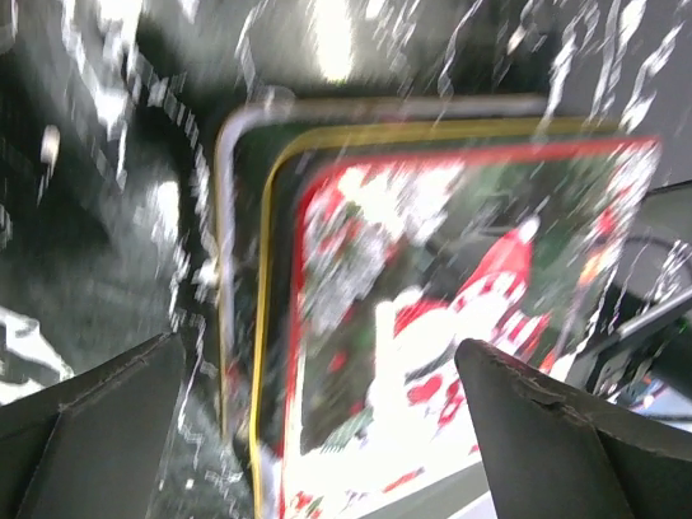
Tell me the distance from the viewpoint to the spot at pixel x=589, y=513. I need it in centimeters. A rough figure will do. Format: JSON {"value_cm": 8}
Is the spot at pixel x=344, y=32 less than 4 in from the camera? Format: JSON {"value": false}
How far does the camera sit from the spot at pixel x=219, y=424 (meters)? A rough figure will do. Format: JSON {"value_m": 0.23}
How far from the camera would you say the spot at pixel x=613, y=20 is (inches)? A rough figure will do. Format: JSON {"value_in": 10}
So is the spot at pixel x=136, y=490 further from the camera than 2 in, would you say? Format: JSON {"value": true}
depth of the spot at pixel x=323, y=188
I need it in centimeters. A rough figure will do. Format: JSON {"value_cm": 13}
